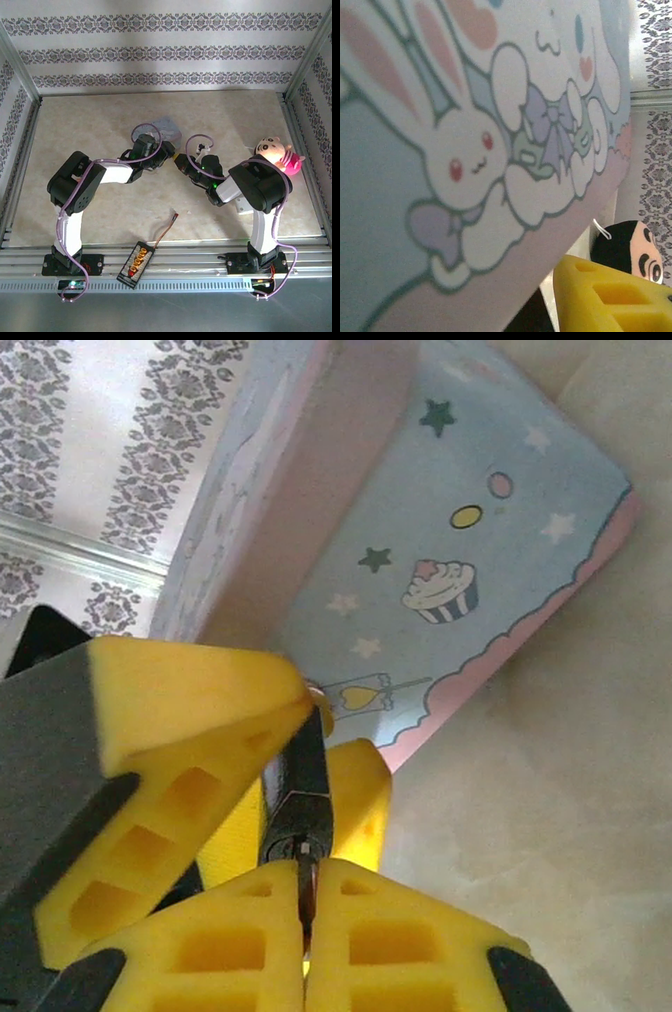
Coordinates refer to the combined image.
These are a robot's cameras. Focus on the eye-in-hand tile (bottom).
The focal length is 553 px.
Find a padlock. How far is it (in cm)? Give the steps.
Location: (300, 767)
Endpoints: (269, 813), (333, 825)
Apparent span = sqrt((333 - 269)^2 + (825 - 813)^2) = 65 px
Physical span ≈ 1.2 cm
Distance = focal length * physical span / apparent span = 553 * 1.2 / 65 = 10.2 cm
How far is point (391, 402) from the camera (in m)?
0.090
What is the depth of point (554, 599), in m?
0.119
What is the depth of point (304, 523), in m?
0.107
